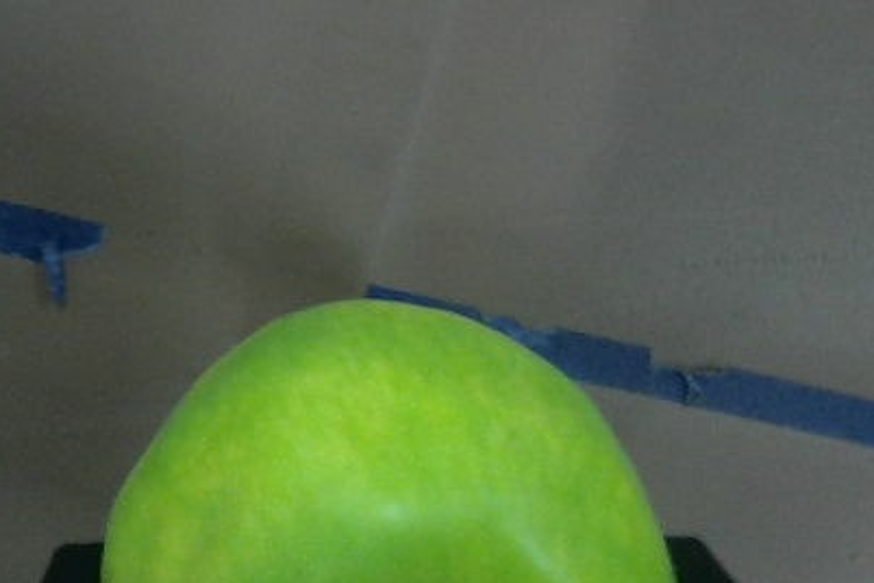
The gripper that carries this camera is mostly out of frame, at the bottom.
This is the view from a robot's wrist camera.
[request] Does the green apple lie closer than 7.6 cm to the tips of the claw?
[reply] Yep.
